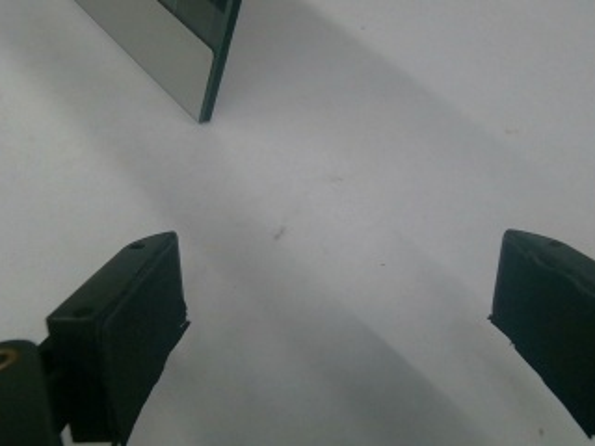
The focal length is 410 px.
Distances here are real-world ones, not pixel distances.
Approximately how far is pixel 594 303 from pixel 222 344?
86 mm

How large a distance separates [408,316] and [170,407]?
0.074 metres

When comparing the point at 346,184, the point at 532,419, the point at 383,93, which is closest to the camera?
the point at 532,419

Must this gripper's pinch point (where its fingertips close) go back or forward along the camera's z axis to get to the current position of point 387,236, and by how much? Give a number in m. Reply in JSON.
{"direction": "forward", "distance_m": 0.031}

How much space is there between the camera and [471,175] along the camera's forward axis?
0.170 metres

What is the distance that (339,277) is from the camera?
0.429 feet

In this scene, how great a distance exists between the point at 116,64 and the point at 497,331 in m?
0.174

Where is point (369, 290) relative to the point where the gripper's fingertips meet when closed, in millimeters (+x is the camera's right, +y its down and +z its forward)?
(13, 15, 18)

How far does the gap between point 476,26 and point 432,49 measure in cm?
4.9

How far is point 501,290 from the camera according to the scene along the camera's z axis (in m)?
0.092

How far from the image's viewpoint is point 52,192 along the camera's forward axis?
12.7 cm

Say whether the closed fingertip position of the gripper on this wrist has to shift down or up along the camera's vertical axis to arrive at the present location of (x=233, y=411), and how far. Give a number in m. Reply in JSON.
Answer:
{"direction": "down", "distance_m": 0.042}

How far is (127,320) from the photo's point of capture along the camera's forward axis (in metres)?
0.067

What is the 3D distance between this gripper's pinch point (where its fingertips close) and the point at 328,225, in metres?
0.029

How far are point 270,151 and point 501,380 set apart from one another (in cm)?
11.0

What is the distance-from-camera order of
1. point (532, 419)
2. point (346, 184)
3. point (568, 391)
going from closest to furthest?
1. point (568, 391)
2. point (532, 419)
3. point (346, 184)

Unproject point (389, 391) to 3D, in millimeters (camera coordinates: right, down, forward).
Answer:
(26, 48, 114)

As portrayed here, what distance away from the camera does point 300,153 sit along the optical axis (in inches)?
6.16

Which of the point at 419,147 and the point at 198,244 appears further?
the point at 419,147

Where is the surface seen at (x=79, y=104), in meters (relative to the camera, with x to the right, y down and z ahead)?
(-0.080, -0.043, 0.147)

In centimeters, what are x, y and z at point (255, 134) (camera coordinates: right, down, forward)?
(-1.6, -3.4, 15.7)

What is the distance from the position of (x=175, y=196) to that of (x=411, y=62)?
143 millimetres

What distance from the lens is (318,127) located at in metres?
0.167

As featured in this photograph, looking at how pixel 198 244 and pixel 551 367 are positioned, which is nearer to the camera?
pixel 551 367

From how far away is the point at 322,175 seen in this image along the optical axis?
0.502ft

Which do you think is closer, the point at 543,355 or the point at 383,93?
the point at 543,355

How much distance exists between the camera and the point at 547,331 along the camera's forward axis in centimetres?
7.8
